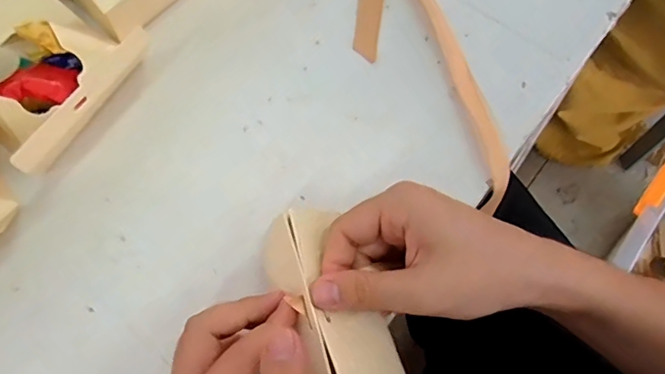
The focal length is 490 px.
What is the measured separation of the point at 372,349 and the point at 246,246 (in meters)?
0.13

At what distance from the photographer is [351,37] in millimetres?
431

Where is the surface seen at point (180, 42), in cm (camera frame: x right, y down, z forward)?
(-13.0, -12.3, 44.1)

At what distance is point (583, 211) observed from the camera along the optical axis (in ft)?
3.56

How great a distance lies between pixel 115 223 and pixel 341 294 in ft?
0.68

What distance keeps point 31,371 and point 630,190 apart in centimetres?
115.2

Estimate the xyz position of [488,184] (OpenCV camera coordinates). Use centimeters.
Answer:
(12.0, -0.2, 37.1)

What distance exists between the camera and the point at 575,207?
3.570 ft

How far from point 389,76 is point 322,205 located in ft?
0.41

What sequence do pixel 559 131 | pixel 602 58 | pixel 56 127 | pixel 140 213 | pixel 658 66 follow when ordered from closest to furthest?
pixel 56 127 → pixel 140 213 → pixel 658 66 → pixel 602 58 → pixel 559 131

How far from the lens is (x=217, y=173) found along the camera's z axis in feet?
1.31

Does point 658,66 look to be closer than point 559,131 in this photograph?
Yes

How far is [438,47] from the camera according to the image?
41.7 centimetres

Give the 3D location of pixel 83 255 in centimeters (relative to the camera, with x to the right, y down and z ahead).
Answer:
(-18.9, 5.3, 38.5)

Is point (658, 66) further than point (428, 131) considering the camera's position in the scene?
Yes

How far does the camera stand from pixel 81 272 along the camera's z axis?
38.2 cm

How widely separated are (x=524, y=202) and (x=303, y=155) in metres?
0.39

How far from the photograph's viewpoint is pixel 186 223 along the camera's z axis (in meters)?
0.39

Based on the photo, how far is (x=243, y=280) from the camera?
0.36 metres

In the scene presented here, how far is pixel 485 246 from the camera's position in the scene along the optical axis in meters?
0.27

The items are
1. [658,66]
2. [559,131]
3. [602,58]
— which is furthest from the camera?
[559,131]

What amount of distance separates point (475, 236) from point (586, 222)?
942 mm

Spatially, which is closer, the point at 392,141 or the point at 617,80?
the point at 392,141
